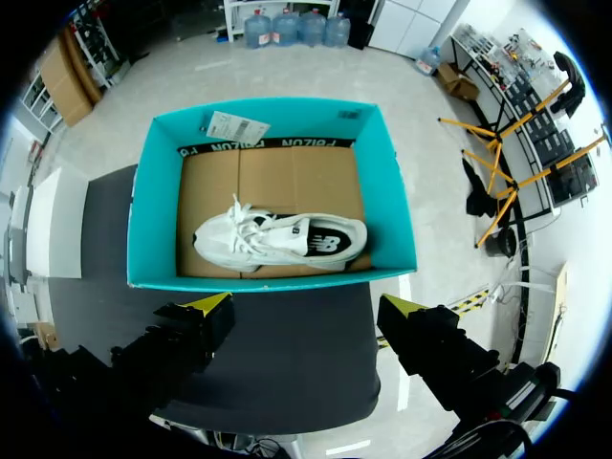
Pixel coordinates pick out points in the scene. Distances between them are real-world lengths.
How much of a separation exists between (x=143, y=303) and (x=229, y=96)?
1.67 metres

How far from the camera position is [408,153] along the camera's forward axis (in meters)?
1.41

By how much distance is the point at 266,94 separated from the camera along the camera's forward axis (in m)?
1.40

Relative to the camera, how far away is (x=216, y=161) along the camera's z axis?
394 mm

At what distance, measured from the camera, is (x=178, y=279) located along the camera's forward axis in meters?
0.30

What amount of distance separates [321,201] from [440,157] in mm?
1656

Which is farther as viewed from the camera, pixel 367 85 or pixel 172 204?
pixel 367 85

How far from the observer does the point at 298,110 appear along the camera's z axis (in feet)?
1.00

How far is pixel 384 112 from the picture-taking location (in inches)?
58.16

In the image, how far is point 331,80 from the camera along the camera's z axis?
4.916ft

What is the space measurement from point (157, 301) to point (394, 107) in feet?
6.73

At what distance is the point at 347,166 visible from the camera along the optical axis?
1.388 feet

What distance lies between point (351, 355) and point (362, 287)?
0.15 metres

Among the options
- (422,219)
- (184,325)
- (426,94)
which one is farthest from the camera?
(426,94)

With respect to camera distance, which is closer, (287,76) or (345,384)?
(345,384)

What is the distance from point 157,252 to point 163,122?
0.23 meters

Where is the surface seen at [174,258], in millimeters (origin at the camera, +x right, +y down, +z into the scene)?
(-263, 65, 335)

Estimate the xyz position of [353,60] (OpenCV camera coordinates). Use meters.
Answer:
(0.496, -1.791, 1.623)

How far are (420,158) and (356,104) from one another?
1.44 meters

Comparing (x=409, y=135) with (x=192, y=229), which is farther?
(x=409, y=135)

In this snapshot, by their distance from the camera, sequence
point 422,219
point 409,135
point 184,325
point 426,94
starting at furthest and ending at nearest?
point 426,94 > point 409,135 > point 422,219 > point 184,325

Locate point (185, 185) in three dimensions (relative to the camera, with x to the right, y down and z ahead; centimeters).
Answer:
(-26.3, -8.8, 37.6)

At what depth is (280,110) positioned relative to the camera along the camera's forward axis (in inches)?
11.89
